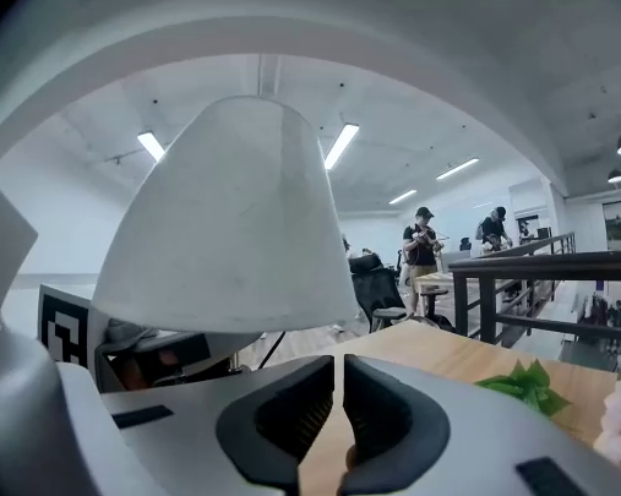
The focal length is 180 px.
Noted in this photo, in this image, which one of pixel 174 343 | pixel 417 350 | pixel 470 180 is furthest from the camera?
pixel 470 180

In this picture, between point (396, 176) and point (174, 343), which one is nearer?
point (174, 343)

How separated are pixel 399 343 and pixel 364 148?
456.0cm

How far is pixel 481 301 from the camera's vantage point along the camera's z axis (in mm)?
574

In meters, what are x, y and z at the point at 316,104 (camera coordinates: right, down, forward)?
(0.036, -2.445, 2.777)

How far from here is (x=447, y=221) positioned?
15.977ft

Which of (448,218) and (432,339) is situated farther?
(448,218)

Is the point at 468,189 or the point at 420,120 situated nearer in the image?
the point at 420,120

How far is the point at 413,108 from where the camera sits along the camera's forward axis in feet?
9.158

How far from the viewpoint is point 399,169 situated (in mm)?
5116

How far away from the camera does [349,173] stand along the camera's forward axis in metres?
5.163

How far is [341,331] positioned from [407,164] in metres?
4.991

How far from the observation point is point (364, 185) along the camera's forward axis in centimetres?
599.8

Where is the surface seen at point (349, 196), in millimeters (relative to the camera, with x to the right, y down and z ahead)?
(1285, -1743, 6038)

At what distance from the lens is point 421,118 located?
303.2 centimetres

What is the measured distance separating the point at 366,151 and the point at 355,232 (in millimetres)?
2531

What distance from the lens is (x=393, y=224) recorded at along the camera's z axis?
19.460ft

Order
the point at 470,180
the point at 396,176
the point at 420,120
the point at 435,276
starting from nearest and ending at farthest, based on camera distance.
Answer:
1. the point at 435,276
2. the point at 420,120
3. the point at 470,180
4. the point at 396,176

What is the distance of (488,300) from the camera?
0.552 meters

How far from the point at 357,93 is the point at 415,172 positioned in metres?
3.734

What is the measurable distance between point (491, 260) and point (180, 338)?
0.925 meters

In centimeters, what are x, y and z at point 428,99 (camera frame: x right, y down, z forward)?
(204.4, -282.1, 253.0)

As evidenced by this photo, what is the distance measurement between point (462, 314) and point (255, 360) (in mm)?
2385
